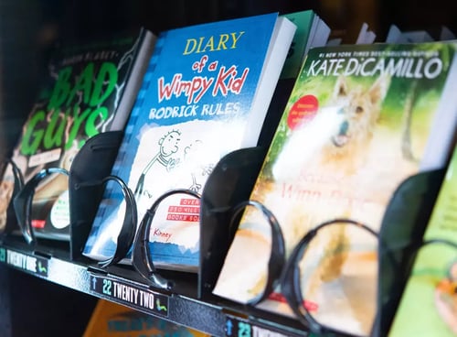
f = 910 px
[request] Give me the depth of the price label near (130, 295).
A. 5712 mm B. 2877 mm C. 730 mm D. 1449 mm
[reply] C. 730 mm
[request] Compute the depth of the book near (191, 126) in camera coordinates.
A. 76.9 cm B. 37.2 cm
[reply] A. 76.9 cm
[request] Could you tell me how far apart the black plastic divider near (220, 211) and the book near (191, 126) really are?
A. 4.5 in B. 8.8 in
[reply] A. 4.5 in
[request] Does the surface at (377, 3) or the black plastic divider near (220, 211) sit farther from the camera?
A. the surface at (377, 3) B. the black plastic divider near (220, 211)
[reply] A. the surface at (377, 3)
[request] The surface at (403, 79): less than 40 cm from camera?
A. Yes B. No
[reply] B. No
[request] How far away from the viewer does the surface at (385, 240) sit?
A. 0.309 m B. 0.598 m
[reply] B. 0.598 m
